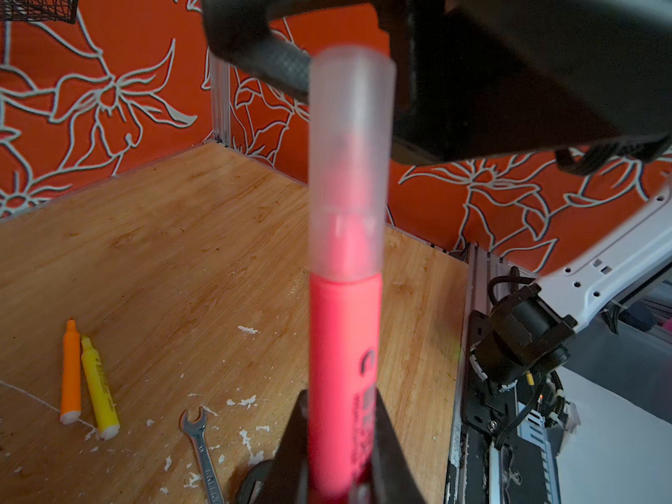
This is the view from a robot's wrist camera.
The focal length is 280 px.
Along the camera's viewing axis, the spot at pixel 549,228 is 60.5 cm out.
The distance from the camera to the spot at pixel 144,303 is 39.1 cm.
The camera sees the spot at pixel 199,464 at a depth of 28.7 cm.
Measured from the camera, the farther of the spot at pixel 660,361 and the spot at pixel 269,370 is the spot at pixel 660,361.
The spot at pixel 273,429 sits 32.4 cm from the camera.
